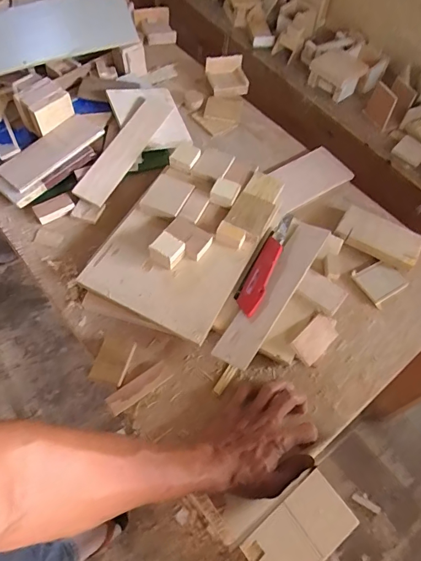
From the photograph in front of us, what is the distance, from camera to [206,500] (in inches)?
18.23

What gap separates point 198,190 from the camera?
631 millimetres

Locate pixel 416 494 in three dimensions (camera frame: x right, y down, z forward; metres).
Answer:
(0.598, 0.622, 1.185)

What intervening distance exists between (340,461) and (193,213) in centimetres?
97.4

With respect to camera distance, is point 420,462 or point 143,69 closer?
point 143,69

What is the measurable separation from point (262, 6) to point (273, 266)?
0.680 metres

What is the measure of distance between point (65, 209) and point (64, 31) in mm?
514

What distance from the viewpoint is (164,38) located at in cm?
88.3

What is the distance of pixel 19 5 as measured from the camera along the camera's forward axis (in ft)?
2.712

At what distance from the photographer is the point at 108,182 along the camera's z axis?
0.649 meters

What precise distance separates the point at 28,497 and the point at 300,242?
18.40 inches

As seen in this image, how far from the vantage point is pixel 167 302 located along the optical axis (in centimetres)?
55.4

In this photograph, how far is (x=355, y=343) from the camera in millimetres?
576

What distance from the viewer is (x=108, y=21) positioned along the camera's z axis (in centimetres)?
91.9

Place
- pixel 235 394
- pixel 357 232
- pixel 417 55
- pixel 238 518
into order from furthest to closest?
1. pixel 417 55
2. pixel 357 232
3. pixel 235 394
4. pixel 238 518

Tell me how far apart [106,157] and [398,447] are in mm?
1187

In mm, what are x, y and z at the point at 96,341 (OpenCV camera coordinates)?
(-155, 84, 554)

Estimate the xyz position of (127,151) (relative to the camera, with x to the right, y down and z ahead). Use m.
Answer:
(-0.138, -0.213, 0.676)

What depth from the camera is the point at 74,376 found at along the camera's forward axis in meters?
1.296

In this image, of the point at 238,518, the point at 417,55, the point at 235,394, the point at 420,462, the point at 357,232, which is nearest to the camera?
the point at 238,518

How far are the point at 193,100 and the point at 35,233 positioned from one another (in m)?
0.393

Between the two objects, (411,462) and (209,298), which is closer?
(209,298)

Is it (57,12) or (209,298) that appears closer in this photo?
(209,298)
